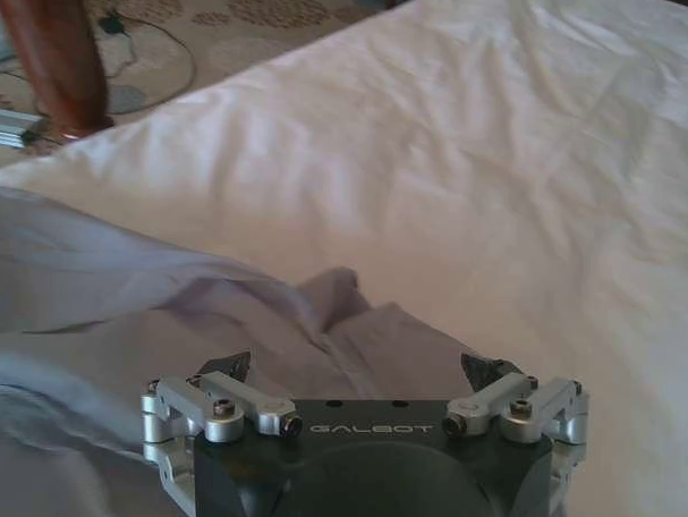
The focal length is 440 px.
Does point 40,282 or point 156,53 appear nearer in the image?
point 40,282

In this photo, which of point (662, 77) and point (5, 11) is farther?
point (662, 77)

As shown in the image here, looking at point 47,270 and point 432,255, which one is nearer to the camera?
point 47,270

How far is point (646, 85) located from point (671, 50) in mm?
220

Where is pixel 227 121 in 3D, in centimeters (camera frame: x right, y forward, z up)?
(-13.2, 49.7, 15.4)

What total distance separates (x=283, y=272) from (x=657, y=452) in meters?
0.296

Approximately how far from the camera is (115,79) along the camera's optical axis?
176.6 centimetres

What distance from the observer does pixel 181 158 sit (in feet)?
1.489

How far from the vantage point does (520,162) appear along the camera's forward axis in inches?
19.92

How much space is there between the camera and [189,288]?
274mm

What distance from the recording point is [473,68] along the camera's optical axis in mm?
682

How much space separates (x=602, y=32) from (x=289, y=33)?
1.787 m

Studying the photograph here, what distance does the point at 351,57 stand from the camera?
2.137ft

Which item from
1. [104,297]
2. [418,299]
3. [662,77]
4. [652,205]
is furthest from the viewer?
[662,77]

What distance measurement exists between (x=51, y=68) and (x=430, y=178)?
1.614ft

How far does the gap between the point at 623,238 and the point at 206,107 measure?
0.473 m

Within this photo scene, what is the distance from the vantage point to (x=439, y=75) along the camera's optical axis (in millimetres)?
648

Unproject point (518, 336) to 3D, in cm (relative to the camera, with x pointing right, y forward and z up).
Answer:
(13.7, 35.0, -6.1)

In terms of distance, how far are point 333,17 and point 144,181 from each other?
246.7 cm

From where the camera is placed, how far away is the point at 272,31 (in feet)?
7.540

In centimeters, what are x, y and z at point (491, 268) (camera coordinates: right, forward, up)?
(12.9, 39.1, -0.8)

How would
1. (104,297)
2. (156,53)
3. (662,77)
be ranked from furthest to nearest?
(156,53) > (662,77) > (104,297)

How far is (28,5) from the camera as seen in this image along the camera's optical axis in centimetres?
49.9
